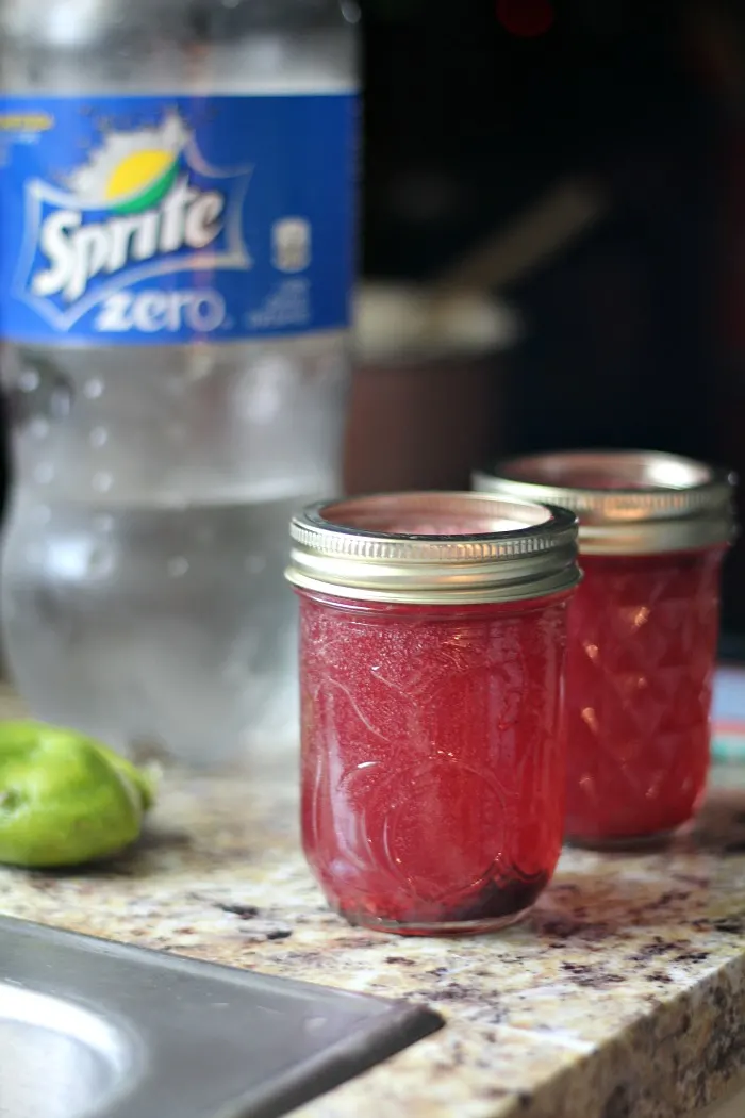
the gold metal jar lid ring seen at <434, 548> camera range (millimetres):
650
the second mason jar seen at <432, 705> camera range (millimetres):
661
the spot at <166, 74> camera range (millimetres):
851
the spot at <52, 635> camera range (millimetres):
874
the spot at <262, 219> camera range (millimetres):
799
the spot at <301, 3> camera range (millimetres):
878
